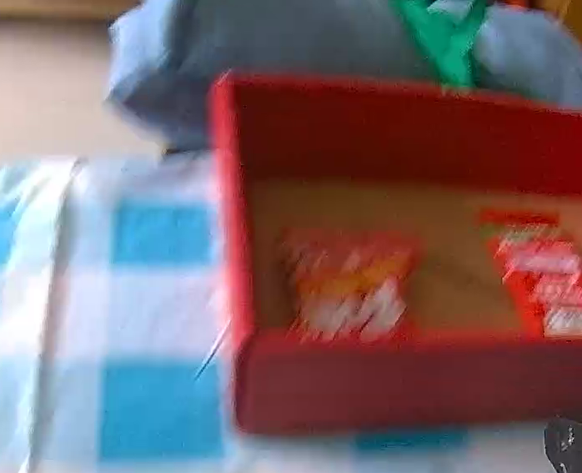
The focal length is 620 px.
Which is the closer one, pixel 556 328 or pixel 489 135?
pixel 556 328

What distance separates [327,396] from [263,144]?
0.172m

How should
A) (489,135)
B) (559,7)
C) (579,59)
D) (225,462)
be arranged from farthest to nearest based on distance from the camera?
1. (559,7)
2. (579,59)
3. (489,135)
4. (225,462)

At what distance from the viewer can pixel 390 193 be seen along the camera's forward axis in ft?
1.242

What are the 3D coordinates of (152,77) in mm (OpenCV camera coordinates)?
(-78, -94, 351)

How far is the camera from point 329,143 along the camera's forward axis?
1.188ft

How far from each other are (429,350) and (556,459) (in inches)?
2.66

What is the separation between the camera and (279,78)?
33.5cm

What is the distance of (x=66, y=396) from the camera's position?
0.827 ft

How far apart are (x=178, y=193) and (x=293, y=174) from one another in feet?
0.226

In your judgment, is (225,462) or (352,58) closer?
(225,462)

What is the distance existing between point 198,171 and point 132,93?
62 millimetres

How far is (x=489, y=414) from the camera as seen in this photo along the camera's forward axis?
0.849 feet

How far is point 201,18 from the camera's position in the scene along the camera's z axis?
0.344 metres

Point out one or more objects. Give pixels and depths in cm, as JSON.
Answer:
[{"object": "crinkly red-and-orange bag", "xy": [349, 286], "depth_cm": 29.3}, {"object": "flat red sachet", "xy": [545, 282], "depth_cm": 33.0}, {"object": "red box", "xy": [479, 369], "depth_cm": 23.0}]

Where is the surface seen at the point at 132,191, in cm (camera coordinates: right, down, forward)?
(-9.0, -2.7, 35.0)

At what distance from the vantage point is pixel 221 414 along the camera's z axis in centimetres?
25.7

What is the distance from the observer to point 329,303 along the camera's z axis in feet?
0.940
